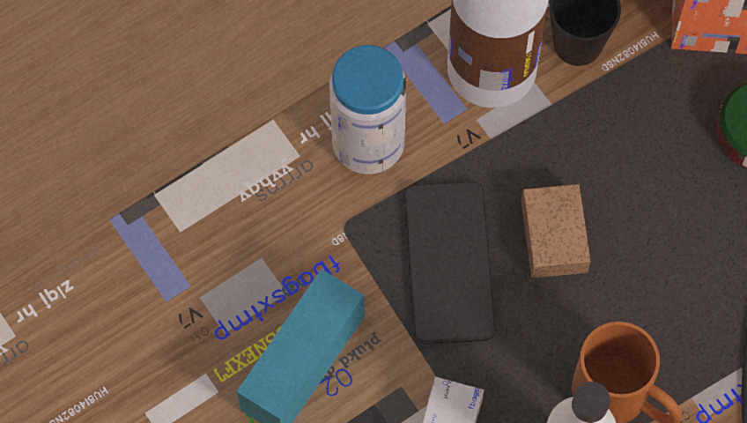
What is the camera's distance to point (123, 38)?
9.303ft

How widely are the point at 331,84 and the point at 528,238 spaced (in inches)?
9.44

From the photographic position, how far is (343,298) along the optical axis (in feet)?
6.402

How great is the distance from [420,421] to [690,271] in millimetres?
294

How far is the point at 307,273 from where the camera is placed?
6.647ft

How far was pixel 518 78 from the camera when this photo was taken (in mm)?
2038

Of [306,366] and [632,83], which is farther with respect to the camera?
[632,83]

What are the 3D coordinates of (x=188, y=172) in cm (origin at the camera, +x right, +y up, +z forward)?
(-17.8, 3.8, 206.4)

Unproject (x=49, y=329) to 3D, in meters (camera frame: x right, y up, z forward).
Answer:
(-0.303, -0.110, 2.007)

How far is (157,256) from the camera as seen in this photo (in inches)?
80.02

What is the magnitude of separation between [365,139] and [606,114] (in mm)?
258

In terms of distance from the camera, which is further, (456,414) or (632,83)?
(632,83)

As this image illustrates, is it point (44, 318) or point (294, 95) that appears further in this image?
point (294, 95)

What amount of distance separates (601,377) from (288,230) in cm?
32.7

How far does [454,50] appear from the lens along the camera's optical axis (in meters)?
2.026

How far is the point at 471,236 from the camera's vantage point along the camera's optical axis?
2.029 metres

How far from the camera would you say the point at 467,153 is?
2.069 meters
